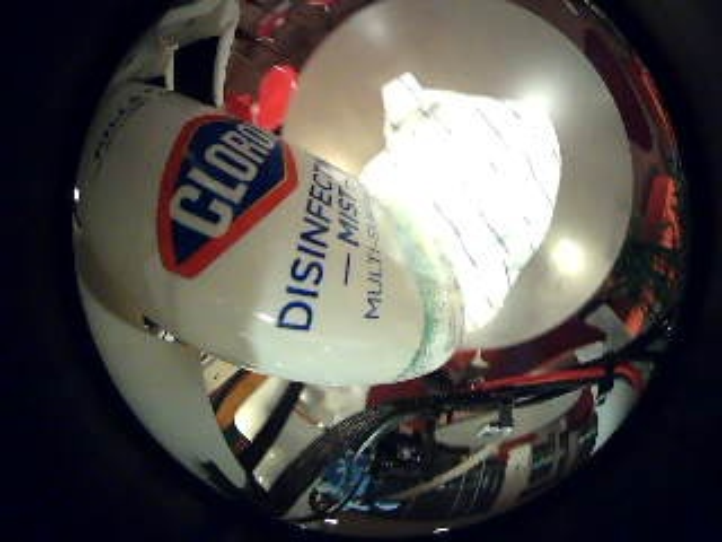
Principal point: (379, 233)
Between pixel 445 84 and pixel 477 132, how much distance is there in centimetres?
11.0

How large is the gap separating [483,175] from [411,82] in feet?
0.719

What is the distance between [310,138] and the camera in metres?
0.354

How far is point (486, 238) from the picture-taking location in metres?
0.264

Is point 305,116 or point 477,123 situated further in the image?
point 305,116

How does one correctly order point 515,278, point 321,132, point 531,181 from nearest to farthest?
point 531,181, point 515,278, point 321,132

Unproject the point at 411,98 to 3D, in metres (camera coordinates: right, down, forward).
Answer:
(0.050, -0.232, 0.258)

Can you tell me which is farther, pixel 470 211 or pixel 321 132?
pixel 321 132

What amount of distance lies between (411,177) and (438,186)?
0.158 feet

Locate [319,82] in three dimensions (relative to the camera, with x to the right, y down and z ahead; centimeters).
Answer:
(-15.7, -35.1, 31.5)

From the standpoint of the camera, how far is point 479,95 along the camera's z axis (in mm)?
222

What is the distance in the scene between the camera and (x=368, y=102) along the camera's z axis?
0.973 ft

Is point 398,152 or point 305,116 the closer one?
point 398,152

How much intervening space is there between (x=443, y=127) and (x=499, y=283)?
29.7cm

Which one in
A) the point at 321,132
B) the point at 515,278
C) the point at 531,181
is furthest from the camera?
the point at 321,132

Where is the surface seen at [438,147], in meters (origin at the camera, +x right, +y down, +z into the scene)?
(0.089, -0.129, 0.255)

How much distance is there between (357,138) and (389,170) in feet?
0.329

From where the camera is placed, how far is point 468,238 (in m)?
0.271

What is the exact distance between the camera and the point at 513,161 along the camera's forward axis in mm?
224

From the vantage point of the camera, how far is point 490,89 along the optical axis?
0.212 meters

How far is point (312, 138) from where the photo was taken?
1.157 feet

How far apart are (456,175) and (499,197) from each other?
0.266 ft

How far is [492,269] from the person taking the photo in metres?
0.272
